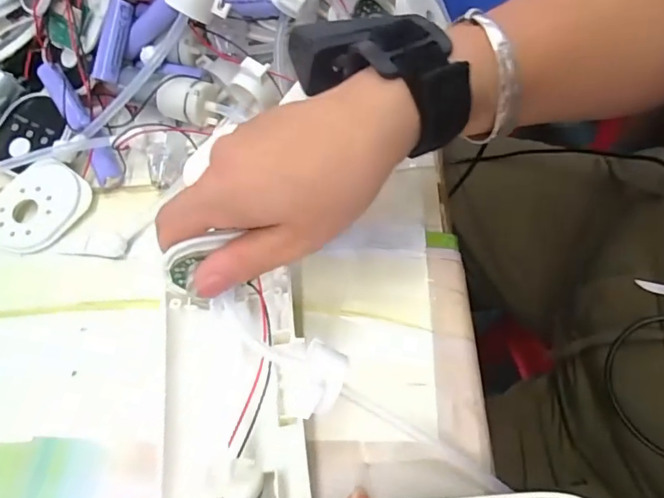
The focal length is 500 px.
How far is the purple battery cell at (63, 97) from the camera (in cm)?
31.3
